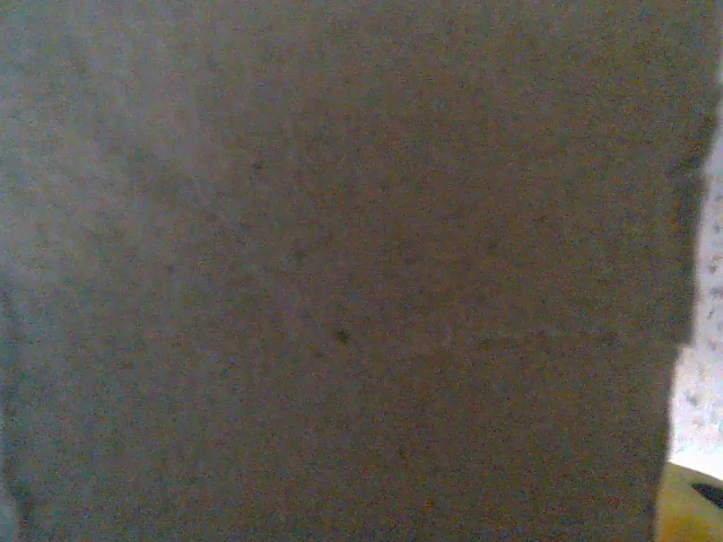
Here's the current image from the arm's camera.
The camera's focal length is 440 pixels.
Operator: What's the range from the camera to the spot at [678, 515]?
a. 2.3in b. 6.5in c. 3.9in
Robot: a
